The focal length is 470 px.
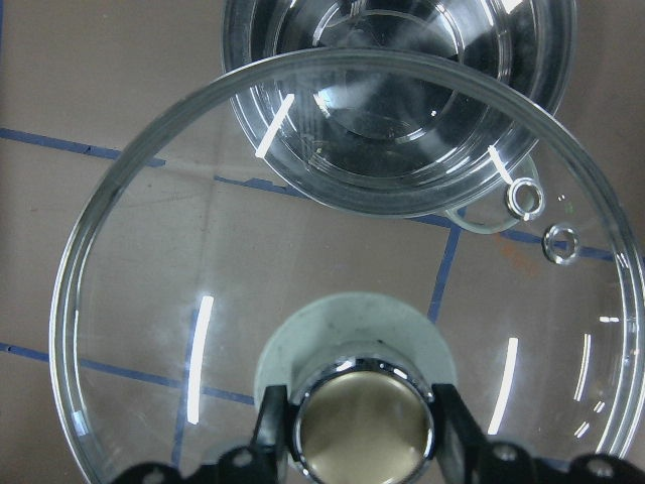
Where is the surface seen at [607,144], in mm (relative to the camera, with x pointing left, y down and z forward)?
(-268, -92, 444)

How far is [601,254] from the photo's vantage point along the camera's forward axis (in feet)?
1.487

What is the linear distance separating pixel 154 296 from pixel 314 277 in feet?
0.564

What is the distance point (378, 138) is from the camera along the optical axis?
0.422m

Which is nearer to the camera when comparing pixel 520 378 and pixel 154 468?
pixel 154 468

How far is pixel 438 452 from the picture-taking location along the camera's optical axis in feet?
0.471

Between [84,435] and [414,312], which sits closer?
[414,312]

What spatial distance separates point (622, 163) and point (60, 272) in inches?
18.77

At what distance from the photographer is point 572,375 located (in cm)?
48.2

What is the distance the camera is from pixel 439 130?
41.0cm

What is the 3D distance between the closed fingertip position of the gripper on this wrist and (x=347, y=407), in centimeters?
2.9

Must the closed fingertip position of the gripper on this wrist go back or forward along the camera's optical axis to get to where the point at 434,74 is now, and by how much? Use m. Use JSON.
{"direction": "forward", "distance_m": 0.022}

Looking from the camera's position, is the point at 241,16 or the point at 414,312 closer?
the point at 414,312

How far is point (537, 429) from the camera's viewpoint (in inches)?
19.38

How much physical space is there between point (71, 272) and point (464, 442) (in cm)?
15.0

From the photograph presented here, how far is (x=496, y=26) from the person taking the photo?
38.2cm

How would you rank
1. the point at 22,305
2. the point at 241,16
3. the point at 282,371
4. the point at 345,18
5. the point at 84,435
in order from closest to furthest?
the point at 282,371, the point at 84,435, the point at 241,16, the point at 345,18, the point at 22,305

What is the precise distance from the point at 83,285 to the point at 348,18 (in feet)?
1.083

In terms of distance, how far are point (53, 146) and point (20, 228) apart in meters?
0.098

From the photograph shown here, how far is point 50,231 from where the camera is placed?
1.629ft

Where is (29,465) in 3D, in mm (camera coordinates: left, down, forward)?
(352, 266, 554)

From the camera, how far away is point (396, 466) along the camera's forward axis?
133 millimetres

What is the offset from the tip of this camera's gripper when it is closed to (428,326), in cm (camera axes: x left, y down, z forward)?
(-2.4, -2.9, 0.0)

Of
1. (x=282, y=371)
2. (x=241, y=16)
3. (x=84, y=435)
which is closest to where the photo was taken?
(x=282, y=371)

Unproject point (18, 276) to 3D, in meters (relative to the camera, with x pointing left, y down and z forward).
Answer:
(0.333, 0.038, 0.509)

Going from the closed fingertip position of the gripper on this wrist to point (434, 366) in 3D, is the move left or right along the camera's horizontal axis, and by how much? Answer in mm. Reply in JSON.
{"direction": "right", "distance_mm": 25}

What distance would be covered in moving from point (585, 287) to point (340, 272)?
0.805ft
